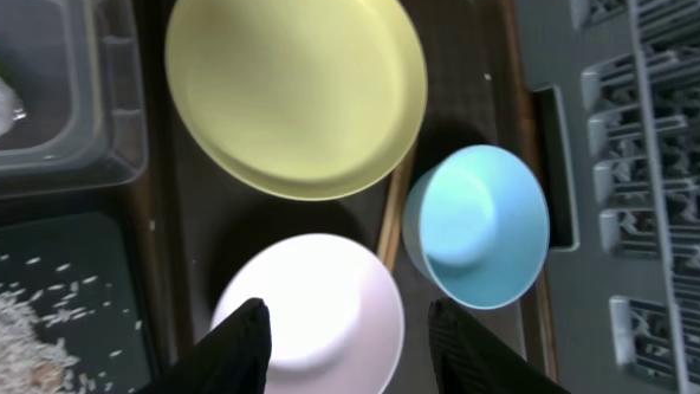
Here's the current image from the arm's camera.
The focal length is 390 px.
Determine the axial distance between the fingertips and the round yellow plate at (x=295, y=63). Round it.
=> The round yellow plate at (x=295, y=63): 22 cm.
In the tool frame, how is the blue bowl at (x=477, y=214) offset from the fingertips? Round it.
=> Move 11 cm right, 10 cm down and 21 cm forward.
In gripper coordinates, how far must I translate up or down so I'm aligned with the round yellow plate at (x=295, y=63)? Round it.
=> It's 3 cm up in the gripper's frame.
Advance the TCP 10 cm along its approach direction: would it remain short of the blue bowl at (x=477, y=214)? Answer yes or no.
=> yes
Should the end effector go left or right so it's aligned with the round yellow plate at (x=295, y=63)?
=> left
